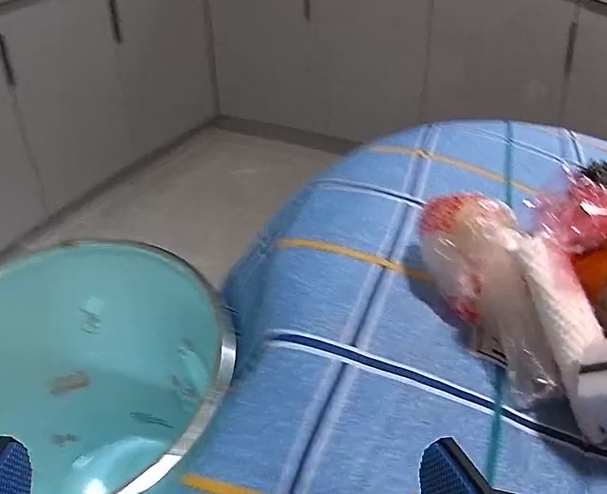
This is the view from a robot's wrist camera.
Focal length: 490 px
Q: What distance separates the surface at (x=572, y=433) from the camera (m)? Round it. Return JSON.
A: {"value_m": 0.20}
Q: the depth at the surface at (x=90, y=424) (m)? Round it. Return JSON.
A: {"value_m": 0.41}
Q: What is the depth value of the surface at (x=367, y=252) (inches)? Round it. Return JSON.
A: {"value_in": 12}
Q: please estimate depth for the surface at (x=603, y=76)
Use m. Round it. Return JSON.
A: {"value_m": 1.13}
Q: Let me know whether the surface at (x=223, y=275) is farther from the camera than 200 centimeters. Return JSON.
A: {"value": false}
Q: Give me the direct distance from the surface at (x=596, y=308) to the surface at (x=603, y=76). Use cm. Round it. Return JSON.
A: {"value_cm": 126}
